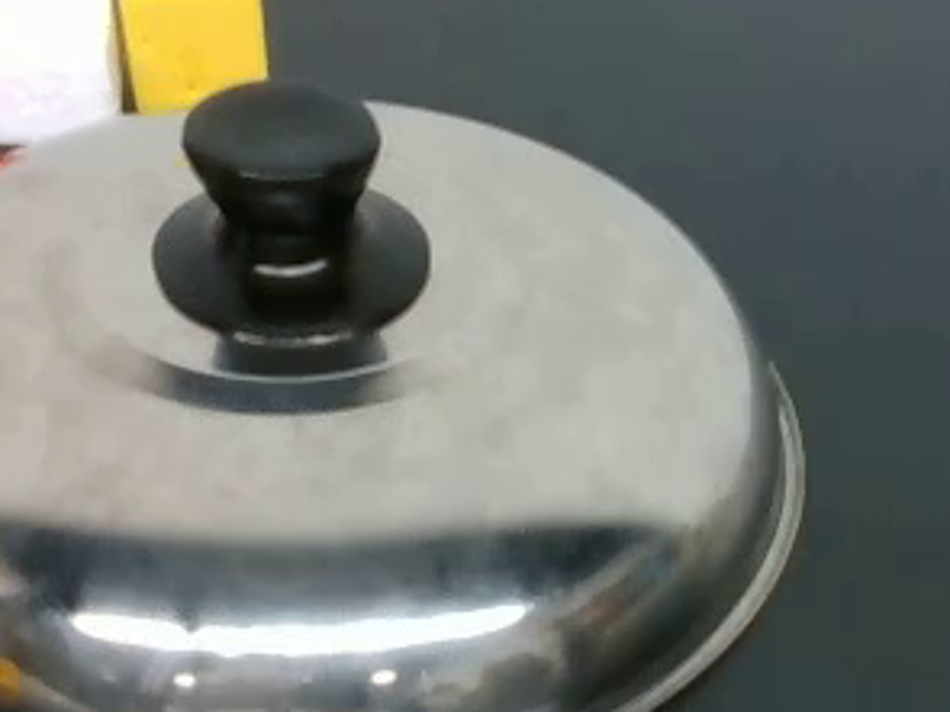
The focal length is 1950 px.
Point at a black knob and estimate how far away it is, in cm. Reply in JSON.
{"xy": [285, 252], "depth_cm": 38.2}
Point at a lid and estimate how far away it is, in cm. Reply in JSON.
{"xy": [285, 494], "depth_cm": 35.6}
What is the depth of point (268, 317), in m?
0.381
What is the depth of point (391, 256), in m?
0.400
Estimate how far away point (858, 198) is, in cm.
52.6
